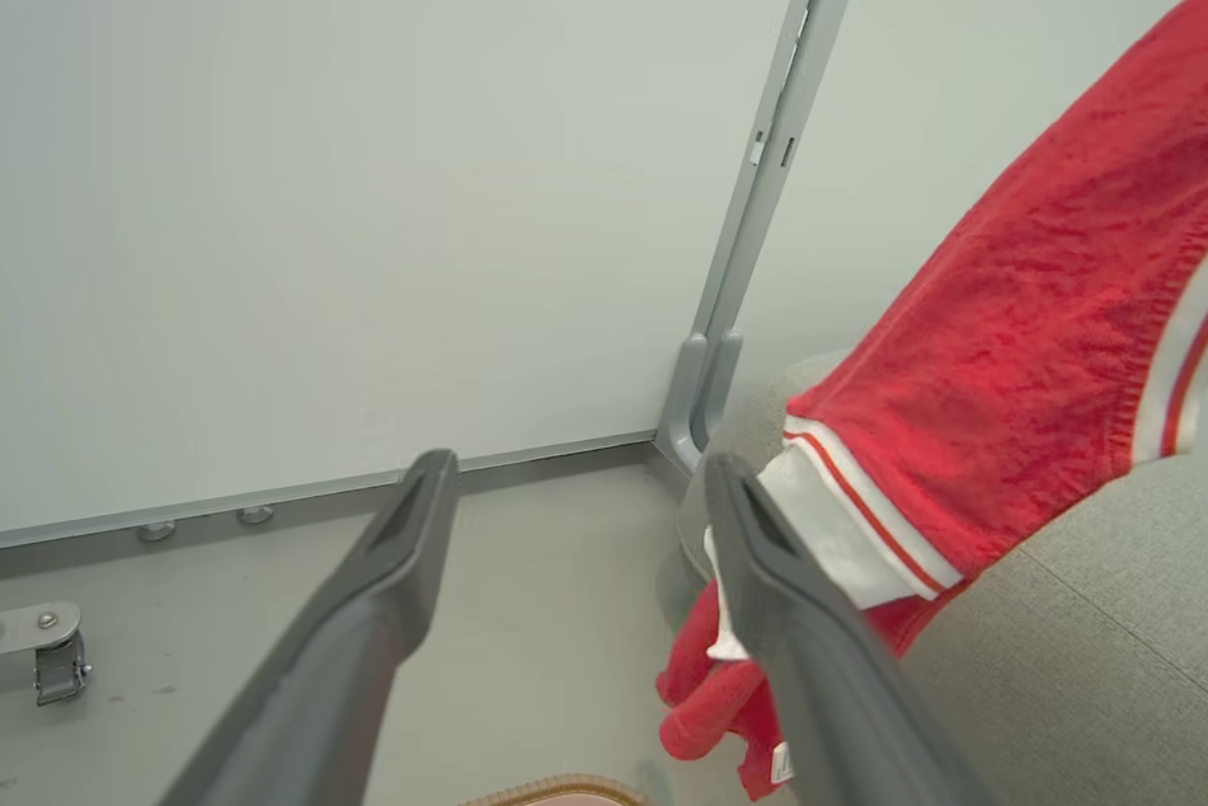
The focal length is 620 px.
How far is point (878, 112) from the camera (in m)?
0.77
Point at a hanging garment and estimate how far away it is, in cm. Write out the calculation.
Position in the image: (1044, 356)
Opposite edges: (997, 180), (1200, 397)
Apparent size = √((1200 - 997)² + (397 - 180)²) = 297 px
Real size ≈ 9.4 cm
Depth = focal length · real size / apparent size = 620 · 9.4 / 297 = 19.6 cm
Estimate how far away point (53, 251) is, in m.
0.46
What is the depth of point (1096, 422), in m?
0.18
